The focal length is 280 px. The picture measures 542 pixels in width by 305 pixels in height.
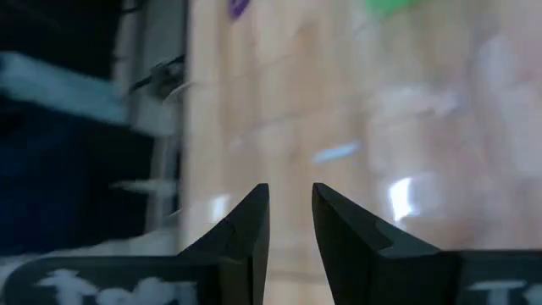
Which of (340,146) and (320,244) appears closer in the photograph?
(320,244)

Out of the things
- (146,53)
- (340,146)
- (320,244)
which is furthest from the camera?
(146,53)

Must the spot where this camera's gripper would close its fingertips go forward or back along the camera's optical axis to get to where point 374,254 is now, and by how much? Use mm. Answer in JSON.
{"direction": "back", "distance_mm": 50}

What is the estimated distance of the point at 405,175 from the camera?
0.766ft

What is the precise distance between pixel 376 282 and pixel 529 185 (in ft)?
0.662

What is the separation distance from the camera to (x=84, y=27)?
2481mm

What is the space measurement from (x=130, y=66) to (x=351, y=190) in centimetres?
285.2

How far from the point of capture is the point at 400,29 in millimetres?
264

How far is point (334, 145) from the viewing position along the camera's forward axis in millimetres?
277

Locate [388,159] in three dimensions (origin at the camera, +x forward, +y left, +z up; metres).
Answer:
(0.244, -0.105, -0.008)

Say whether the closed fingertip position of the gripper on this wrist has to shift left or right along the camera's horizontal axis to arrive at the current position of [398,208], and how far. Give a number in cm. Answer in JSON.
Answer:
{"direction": "right", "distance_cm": 9.7}

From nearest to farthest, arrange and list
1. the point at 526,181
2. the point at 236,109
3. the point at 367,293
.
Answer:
1. the point at 367,293
2. the point at 526,181
3. the point at 236,109

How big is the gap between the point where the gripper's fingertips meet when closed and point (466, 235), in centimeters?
16.8

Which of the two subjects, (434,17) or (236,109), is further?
(236,109)

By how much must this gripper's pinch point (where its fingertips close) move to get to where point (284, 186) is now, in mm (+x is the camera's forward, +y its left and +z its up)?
(191, -5, -21)

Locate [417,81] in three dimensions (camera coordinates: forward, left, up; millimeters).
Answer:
(245, -132, 61)

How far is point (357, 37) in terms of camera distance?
0.950ft

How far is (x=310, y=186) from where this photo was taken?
282 mm

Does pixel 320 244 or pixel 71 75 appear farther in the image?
pixel 71 75

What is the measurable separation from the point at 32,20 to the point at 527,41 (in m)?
2.945

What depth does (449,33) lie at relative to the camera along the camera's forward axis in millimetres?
239

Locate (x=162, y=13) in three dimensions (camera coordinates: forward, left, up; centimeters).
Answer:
(247.1, 97.3, 123.2)

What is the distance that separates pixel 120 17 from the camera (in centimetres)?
283.8

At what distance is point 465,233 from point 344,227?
0.596 feet

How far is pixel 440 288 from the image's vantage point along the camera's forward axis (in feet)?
0.133

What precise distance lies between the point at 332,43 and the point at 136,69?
262.9 cm

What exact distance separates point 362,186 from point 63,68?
107.65 inches
